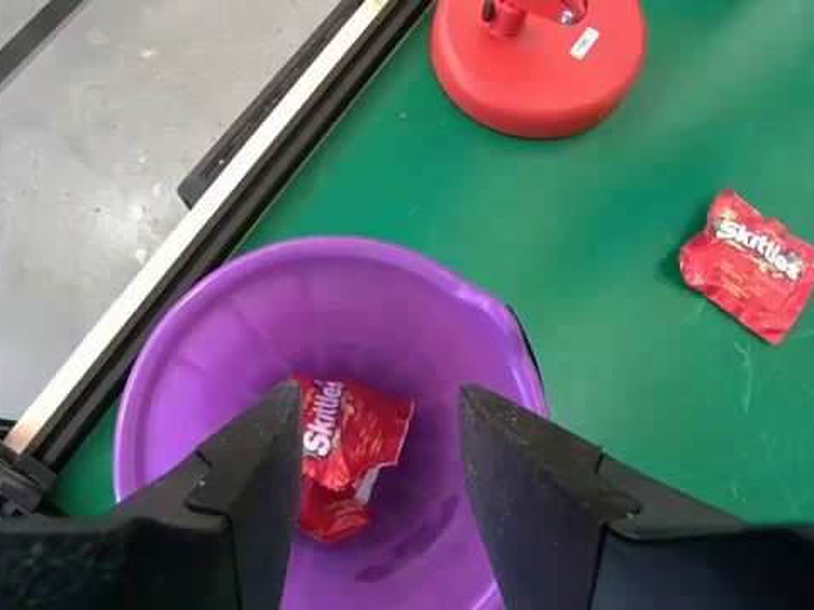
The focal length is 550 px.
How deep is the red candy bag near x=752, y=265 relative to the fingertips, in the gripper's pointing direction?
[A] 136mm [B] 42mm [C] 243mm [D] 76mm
C

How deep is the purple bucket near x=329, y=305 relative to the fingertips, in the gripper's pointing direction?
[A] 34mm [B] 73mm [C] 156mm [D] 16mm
C

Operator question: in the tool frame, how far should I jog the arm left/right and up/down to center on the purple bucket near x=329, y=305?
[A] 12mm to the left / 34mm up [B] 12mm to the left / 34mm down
B

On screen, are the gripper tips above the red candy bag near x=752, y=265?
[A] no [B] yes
A

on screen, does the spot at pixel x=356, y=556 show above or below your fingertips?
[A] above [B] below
B

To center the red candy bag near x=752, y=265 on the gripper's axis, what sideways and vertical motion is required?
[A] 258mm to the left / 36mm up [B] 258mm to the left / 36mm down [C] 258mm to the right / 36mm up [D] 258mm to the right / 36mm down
D

